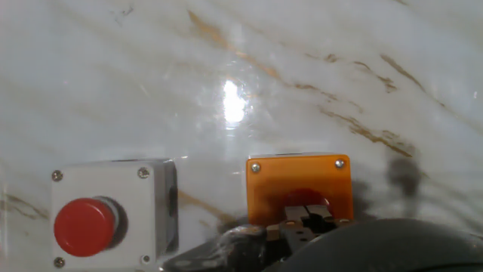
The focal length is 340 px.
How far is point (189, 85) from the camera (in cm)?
29.9
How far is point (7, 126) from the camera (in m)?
0.299
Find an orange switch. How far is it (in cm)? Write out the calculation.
Position in the image: (282, 174)
Edges: (247, 192), (350, 185)
Span in the image = √((350 - 247)² + (192 - 185)²) = 103 px
Physical span ≈ 7.1 cm
Depth = focal length × physical span / span in the image = 340 × 7.1 / 103 = 23.4 cm
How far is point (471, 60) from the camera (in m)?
0.300
